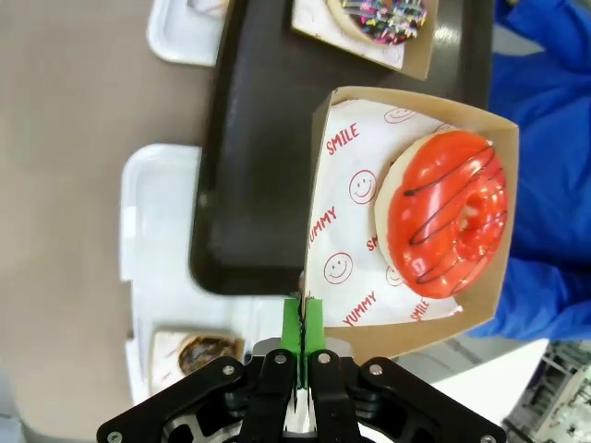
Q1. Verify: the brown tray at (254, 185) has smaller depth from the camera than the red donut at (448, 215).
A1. no

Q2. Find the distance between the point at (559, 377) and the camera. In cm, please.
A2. about 302 cm

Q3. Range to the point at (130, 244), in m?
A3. about 0.40 m

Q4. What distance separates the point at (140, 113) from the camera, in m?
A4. about 0.38 m

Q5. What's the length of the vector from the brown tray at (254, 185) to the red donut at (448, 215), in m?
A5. about 0.17 m

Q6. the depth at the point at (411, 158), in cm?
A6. about 15 cm

